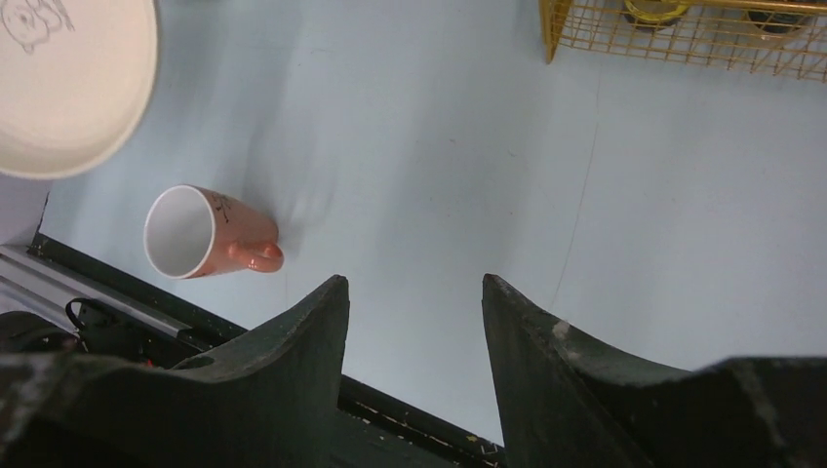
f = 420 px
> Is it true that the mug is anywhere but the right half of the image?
Yes.
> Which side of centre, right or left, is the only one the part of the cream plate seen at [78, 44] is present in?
Left.
